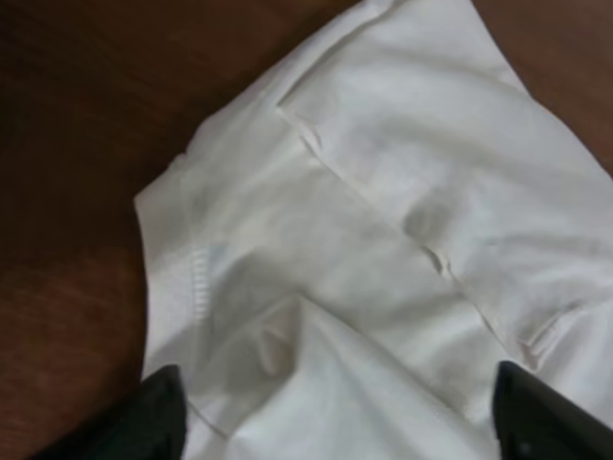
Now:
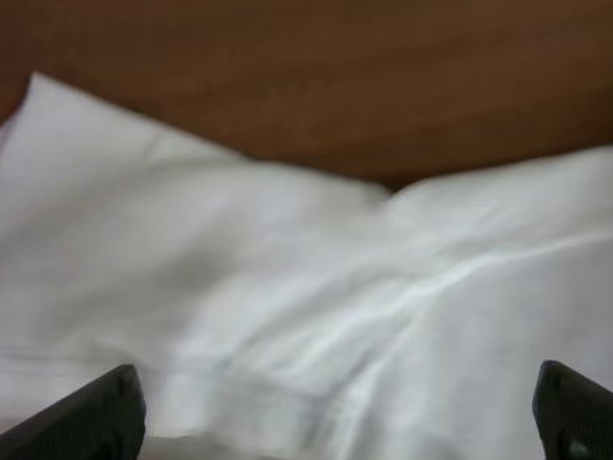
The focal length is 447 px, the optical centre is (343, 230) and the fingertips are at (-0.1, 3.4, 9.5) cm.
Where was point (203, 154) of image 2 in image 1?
[529, 100]
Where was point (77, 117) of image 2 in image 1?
[463, 17]
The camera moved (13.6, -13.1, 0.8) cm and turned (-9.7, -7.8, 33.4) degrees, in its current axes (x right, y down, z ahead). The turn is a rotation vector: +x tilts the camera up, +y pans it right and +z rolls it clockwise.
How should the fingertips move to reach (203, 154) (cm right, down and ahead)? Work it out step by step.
In image 1: (529, 100)
Lens distortion: small
With the camera's turn undone = (529, 100) rotated by (9.7, 7.8, -33.4) degrees = (478, -109)
Disparity in x = 478 - 203 = 275 px
Pixels from centre = 478 - 343 = 135 px
Depth = (focal length * move right - pixels from centre * move ahead) / disparity = (447 * 13.6 - 135 * 0.8) / 275 = (6079.2 - 108) / 275 = 5971.2 / 275 = 21.7 cm
Right of the camera = (x - centre x) * depth / focal length = (203 - 343) * 21.7 / 447 = -6.8 cm
Down from the camera = (y - centre y) * depth / focal length = (154 - 230) * 21.7 / 447 = -3.7 cm
From the fingertips = (right, down, depth) - fingertips = (-6.8, -3.7, 21.7) - (-0.1, 3.4, 9.5) = (-6.7, -7.1, 12.2) cm
Between the fingers? no
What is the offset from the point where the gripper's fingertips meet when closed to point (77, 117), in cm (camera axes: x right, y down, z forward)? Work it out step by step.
In image 1: (463, 17)
Lens distortion: small
With the camera's turn undone = (463, 17) rotated by (9.7, 7.8, -33.4) degrees = (361, -145)
Disparity in x = 361 - 77 = 284 px
Pixels from centre = 361 - 343 = 18 px
Depth = (focal length * move right - pixels from centre * move ahead) / disparity = (447 * 13.6 - 18 * 0.8) / 284 = (6079.2 - 14.4) / 284 = 6064.8 / 284 = 21.4 cm
Right of the camera: about -12.9 cm
Down from the camera: about -5.5 cm
From the fingertips = (right, down, depth) - fingertips = (-12.9, -5.5, 21.4) - (-0.1, 3.4, 9.5) = (-12.8, -8.9, 11.9) cm
Between the fingers? no
